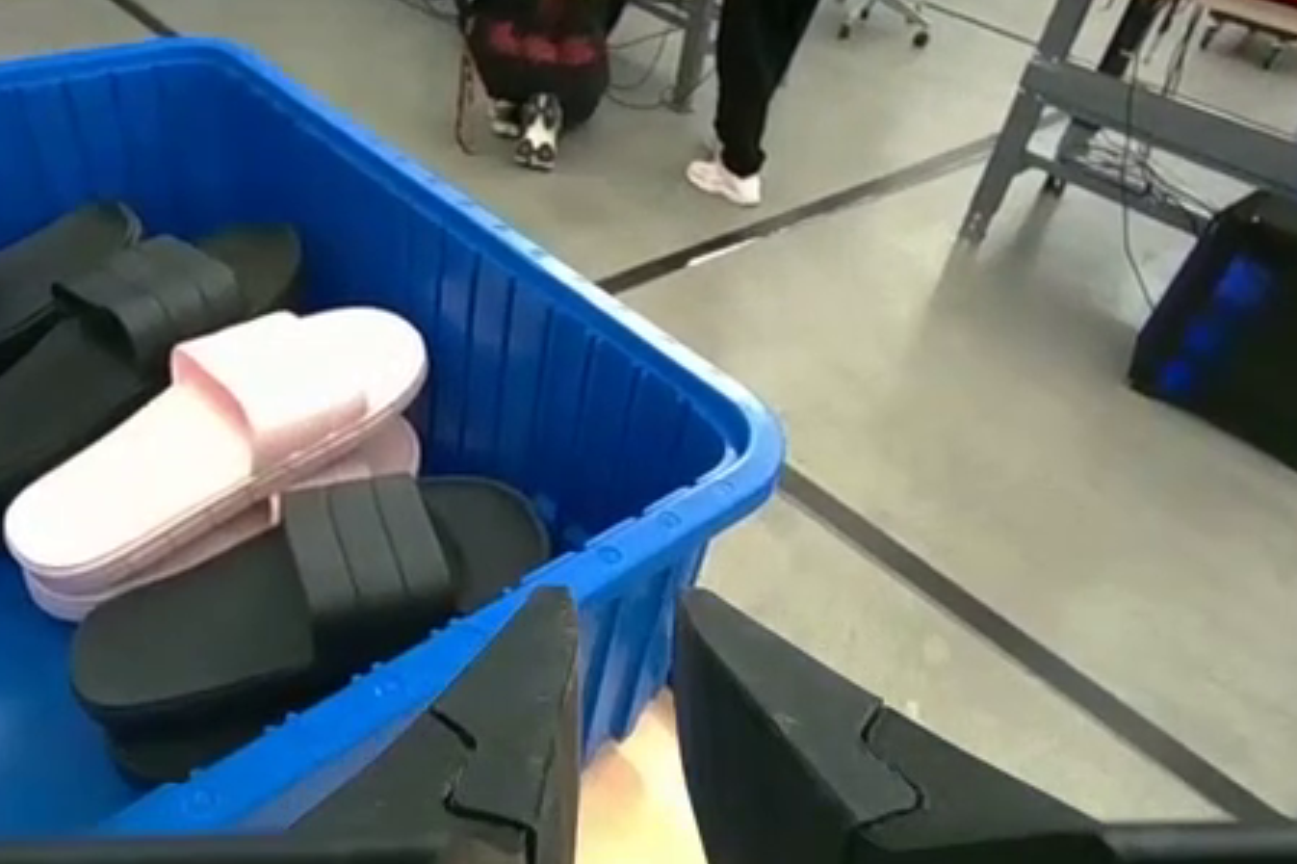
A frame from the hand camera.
From the image, the width of the black strap at column 160, row 296 is estimated at 0.087 m.
The camera is separated from the pink slide at column 293, row 382 by 0.528 m.
The range from the camera to the black strap at column 160, row 296 is 0.558 m.
A ruler laid along the pink slide at column 293, row 382 would read about 0.250 m.
